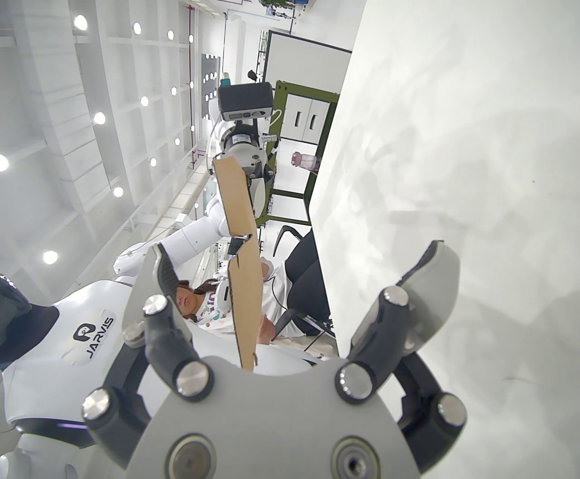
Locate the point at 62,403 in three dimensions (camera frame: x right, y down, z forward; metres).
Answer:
(-0.342, 0.272, 0.293)

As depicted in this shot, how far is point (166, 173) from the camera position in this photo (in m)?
6.446

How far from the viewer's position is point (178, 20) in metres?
5.379

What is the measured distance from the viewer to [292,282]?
1020 mm

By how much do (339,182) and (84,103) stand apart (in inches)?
222.23

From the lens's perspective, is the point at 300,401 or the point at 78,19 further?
the point at 78,19

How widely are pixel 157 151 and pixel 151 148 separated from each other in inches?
11.38

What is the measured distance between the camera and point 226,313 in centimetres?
99.4

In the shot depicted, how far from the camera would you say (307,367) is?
56.4cm

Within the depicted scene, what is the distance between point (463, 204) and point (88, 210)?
580.8 centimetres

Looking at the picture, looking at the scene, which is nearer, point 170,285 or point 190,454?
point 190,454

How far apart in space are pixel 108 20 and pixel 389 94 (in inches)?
240.26

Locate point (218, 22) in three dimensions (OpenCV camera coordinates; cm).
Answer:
(-178.4, -581.3, 572.0)

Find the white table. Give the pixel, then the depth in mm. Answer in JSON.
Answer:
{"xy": [453, 136], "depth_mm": 207}

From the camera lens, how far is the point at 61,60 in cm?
319.5

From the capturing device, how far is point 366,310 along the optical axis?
0.344 m

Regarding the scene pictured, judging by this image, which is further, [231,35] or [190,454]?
[231,35]

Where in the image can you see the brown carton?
(247, 295)

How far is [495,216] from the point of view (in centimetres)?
16.0
